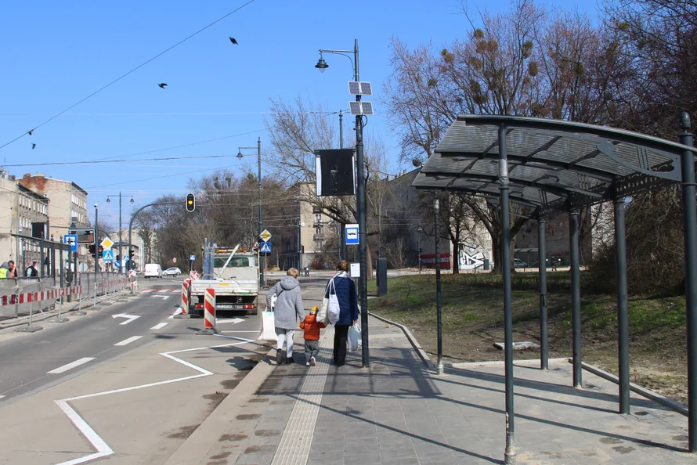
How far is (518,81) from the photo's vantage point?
27874 millimetres

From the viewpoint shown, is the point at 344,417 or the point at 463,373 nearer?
the point at 344,417

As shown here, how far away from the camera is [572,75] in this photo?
2496 centimetres

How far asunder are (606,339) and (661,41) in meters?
6.05

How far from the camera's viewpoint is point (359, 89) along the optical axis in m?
11.9

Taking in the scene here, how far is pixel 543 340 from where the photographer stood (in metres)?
9.61

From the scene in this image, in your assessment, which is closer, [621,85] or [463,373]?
[463,373]

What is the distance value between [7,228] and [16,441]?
7808cm

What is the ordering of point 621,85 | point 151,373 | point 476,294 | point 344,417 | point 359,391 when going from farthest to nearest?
point 476,294 → point 621,85 → point 151,373 → point 359,391 → point 344,417

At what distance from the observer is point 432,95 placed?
29616 millimetres

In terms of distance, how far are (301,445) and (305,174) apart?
32068 mm

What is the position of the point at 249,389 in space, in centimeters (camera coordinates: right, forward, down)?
(-139, 932, 220)

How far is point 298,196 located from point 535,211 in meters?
29.3

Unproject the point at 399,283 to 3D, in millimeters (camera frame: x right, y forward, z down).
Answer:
(2736, 35486, 2737)

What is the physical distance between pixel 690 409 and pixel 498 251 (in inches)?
1114

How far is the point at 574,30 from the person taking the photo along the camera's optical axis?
26158mm

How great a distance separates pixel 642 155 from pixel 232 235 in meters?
73.7

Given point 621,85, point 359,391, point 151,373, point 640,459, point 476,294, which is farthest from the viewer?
point 476,294

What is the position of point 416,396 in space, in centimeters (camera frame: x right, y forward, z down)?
(86, 839, 207)

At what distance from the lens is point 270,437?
22.0ft

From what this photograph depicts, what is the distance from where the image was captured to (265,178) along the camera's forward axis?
4013cm

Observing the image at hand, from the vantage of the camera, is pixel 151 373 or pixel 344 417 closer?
pixel 344 417

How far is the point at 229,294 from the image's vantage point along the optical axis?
2358 centimetres
